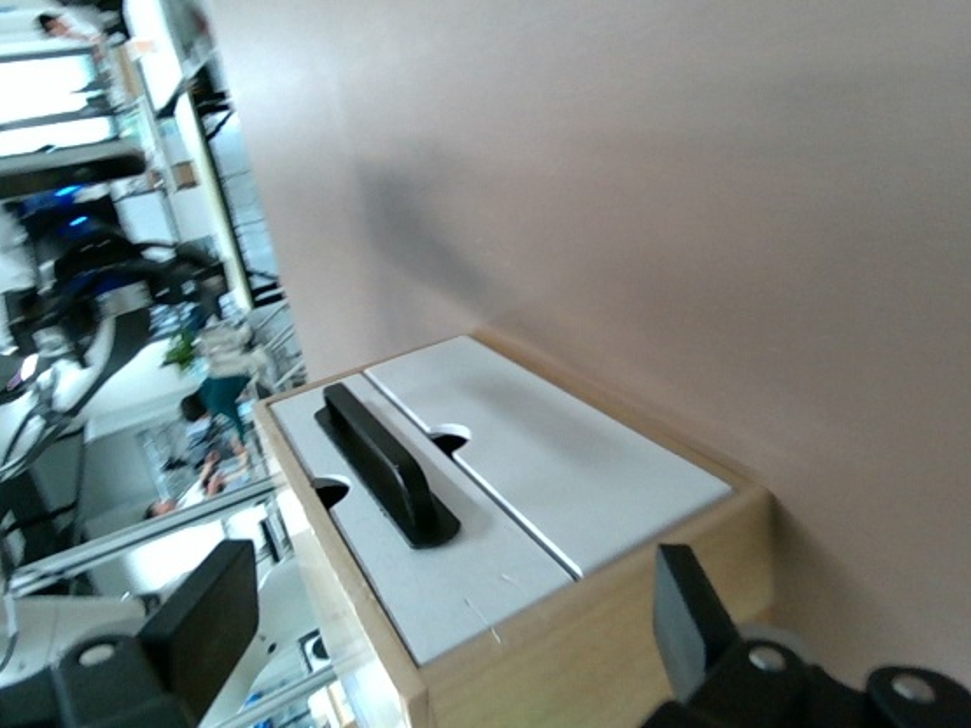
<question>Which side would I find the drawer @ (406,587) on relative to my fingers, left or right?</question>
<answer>Left</answer>
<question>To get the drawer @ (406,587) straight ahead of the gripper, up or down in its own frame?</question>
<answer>Down</answer>
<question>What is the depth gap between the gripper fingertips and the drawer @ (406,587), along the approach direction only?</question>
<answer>About 14 centimetres</answer>
